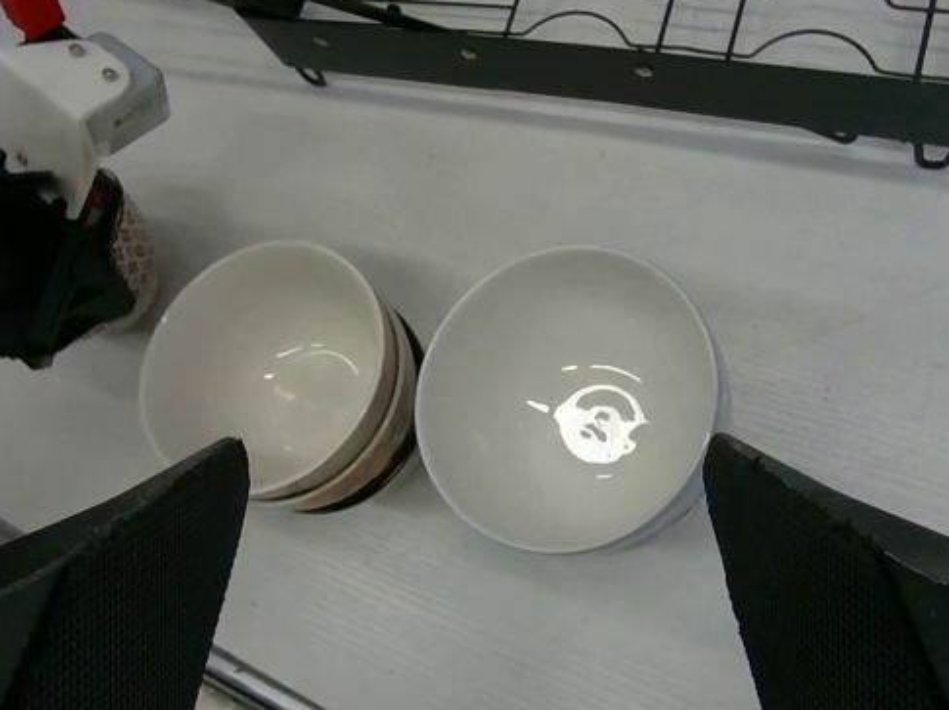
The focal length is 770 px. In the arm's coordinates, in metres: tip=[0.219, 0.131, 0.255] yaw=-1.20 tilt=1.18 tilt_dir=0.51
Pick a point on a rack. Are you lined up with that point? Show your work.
Rack: pixel (848, 2)
Spot straight below the gripper: (642, 519)
Offset right in the image ~ 0.125 m
Offset up in the image ~ 0.260 m
Image right, in the arm's axes = (cos(yaw), sin(yaw)) = (cos(-1.20), sin(-1.20)) = (0.362, -0.932)
Image up, in the arm's axes = (-sin(yaw), cos(yaw)) = (0.932, 0.362)
Move = offset right * image right + offset up * image up = 0.125 * (0.362, -0.932) + 0.260 * (0.932, 0.362) = (0.288, -0.022) m
Target = tip + move = (0.219, 0.131) + (0.288, -0.022) = (0.507, 0.109) m
Distance to move = sqrt(0.288**2 + (-0.022)**2) = 0.289 m
Lined up (within 0.02 m)? 0.289 >= 0.02, so no
